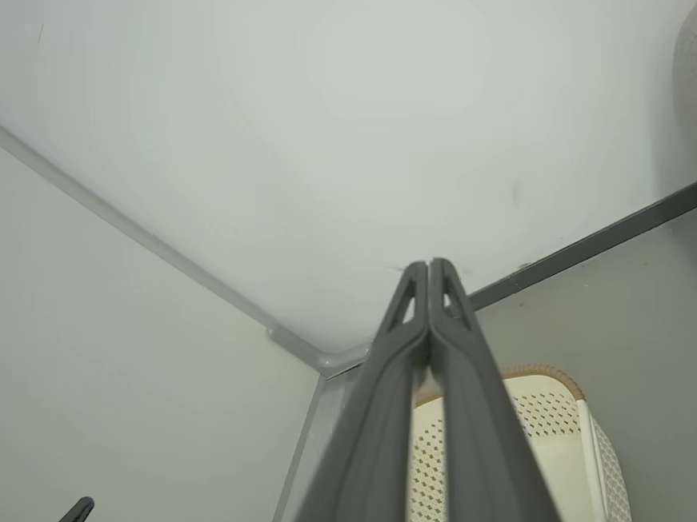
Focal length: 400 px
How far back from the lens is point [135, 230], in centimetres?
77.8 cm
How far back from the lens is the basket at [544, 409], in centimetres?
44.8 cm
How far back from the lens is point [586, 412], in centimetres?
33.0 cm
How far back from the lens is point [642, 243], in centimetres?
55.3 cm
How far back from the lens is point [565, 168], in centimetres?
52.4 cm
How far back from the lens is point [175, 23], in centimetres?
51.7 cm
